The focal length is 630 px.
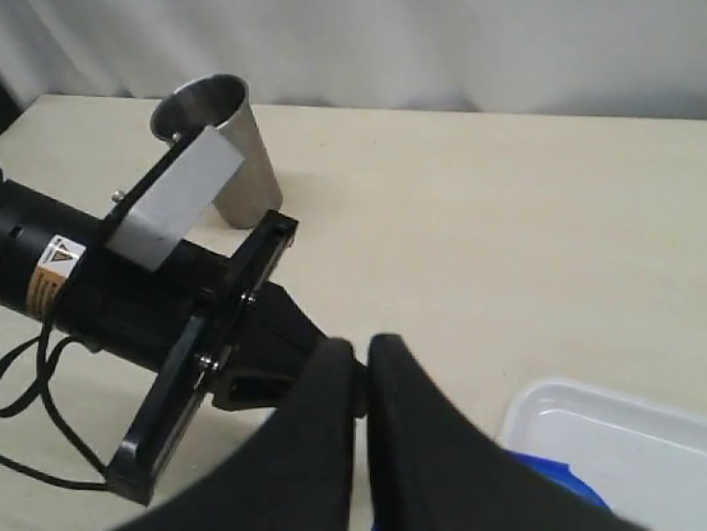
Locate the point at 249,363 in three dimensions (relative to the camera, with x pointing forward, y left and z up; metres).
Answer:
(0.258, 0.042, -0.040)

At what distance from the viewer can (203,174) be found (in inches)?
9.77

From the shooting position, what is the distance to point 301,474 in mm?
71

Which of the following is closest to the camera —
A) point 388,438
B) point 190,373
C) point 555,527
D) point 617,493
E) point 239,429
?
point 555,527

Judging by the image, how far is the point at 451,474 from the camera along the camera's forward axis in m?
0.071

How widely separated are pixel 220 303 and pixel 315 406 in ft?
0.538

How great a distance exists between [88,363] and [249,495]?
496 mm

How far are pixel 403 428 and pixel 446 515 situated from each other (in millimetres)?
21

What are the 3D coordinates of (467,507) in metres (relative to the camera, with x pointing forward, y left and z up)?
(0.063, -0.011, -0.023)

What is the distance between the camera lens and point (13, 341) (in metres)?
0.575

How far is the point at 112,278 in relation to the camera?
0.834ft

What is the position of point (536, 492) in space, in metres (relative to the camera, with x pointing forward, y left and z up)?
(0.067, -0.019, -0.023)

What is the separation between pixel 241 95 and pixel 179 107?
3.03 inches

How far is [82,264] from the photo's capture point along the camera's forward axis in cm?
24.9

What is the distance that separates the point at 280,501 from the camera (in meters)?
0.064

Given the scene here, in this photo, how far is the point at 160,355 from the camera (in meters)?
0.255

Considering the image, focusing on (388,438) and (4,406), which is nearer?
(388,438)

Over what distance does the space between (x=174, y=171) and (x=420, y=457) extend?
7.63 inches

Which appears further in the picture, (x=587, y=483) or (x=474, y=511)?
(x=587, y=483)

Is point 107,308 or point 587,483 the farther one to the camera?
point 587,483

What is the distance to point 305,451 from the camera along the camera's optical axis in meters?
0.077

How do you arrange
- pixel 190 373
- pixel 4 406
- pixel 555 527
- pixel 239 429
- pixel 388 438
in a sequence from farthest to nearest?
pixel 4 406 → pixel 239 429 → pixel 190 373 → pixel 388 438 → pixel 555 527

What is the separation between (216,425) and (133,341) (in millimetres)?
183
